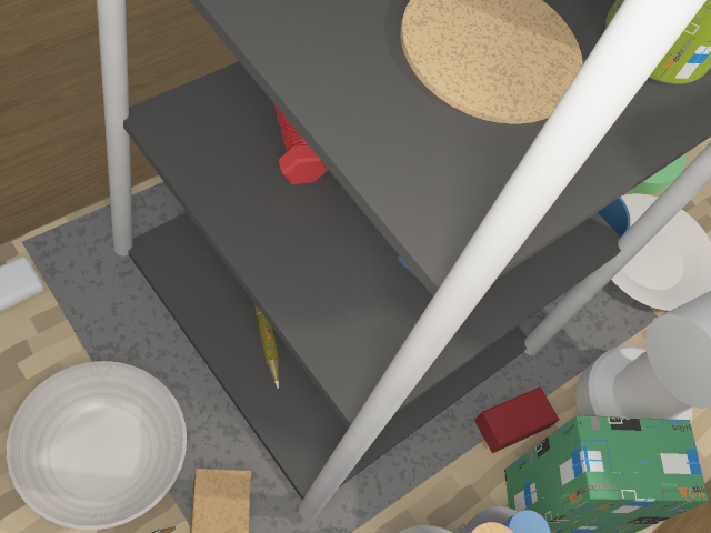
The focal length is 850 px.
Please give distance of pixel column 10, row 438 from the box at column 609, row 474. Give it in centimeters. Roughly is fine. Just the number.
46
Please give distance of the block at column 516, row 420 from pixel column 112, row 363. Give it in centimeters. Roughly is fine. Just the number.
36
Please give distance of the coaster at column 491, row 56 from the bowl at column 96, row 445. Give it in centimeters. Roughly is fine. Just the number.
46
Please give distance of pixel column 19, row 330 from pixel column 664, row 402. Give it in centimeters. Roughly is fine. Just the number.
57
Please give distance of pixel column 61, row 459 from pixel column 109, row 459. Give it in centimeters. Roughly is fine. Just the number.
4
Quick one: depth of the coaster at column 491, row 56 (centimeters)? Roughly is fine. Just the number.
46
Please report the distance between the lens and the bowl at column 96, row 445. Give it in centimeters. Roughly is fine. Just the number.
70
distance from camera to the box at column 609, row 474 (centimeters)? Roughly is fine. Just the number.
62
